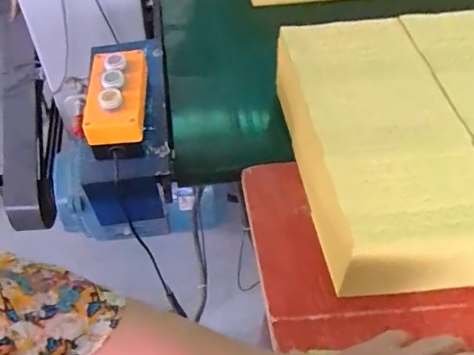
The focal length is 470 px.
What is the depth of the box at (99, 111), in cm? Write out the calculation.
Endpoints: (118, 52), (111, 145)
Actual size ≈ 12.7 cm
Size in the image = sqrt((118 - 111)^2 + (145 - 52)^2) = 93 px
Distance from the camera = focal length * actual size / size in the image = 470 * 12.7 / 93 = 64.2 cm
